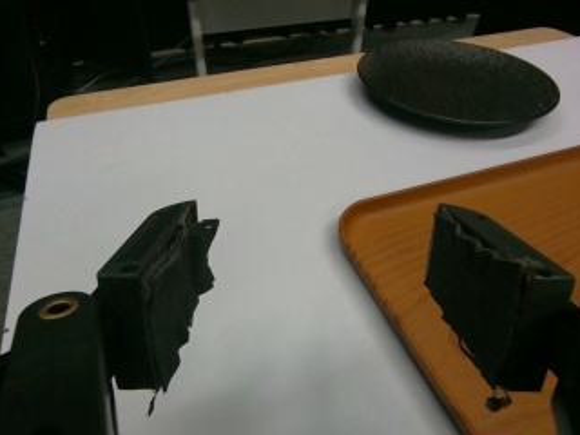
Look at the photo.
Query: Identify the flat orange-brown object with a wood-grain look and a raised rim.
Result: It is a tray.
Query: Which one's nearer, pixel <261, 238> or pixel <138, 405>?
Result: From the camera's viewpoint, the closer of pixel <261, 238> and pixel <138, 405> is pixel <138, 405>.
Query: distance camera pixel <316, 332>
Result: The depth of pixel <316, 332> is 22.8 cm.
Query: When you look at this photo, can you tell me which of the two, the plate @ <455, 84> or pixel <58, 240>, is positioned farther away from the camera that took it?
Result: Of the plate @ <455, 84> and pixel <58, 240>, the one with the larger depth is the plate @ <455, 84>.
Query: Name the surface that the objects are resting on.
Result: A white-covered table
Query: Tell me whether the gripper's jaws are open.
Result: Yes, the gripper's jaws are apart with a gap between them.
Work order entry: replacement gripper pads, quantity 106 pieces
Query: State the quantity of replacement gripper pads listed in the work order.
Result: The work order lists 106 pieces.
